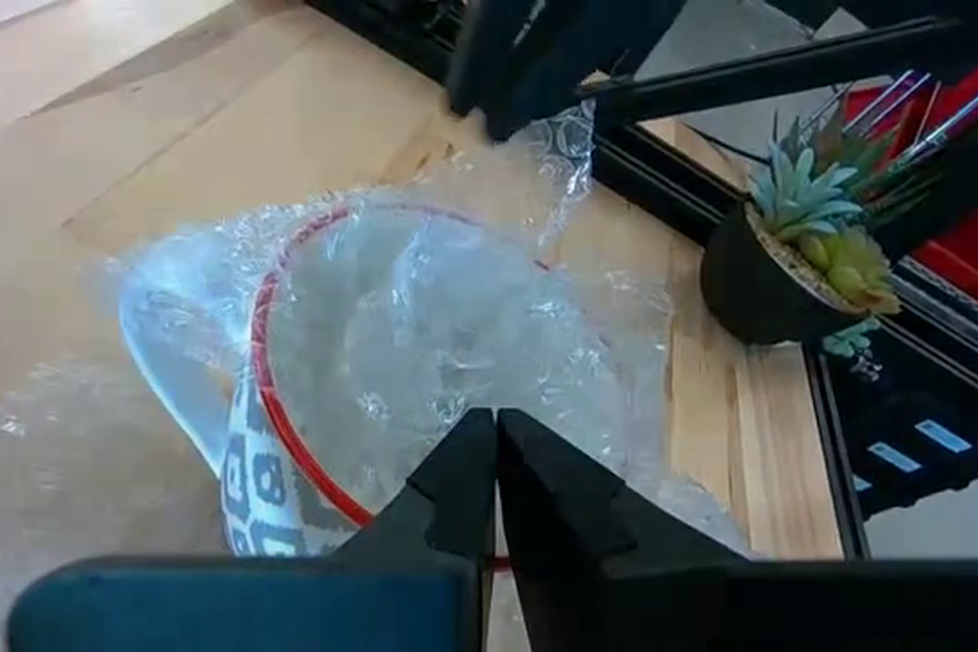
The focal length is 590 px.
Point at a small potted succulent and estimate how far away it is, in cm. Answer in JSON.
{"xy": [795, 272], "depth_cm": 32.3}
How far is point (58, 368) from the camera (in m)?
0.19
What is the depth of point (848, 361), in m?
0.46
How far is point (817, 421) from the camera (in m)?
0.36
